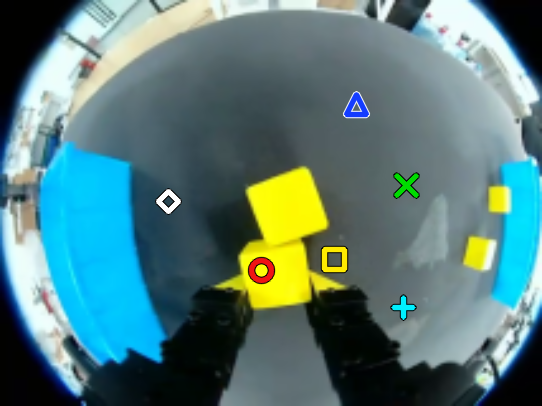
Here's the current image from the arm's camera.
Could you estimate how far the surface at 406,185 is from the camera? Approximately 4.1 in.
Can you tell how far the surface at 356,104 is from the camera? Approximately 4.1 in.
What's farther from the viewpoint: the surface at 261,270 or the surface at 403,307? The surface at 403,307.
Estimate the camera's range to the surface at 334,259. Approximately 4.2 in.
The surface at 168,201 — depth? Approximately 4.4 in.
